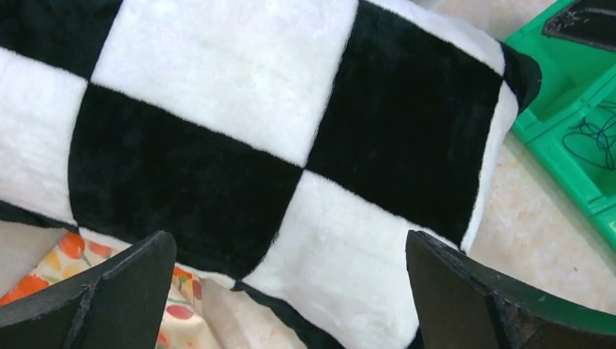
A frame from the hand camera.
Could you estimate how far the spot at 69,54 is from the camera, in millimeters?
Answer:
255 mm
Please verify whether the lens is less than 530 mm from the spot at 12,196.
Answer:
yes
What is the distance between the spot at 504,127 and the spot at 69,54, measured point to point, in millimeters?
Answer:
357 mm
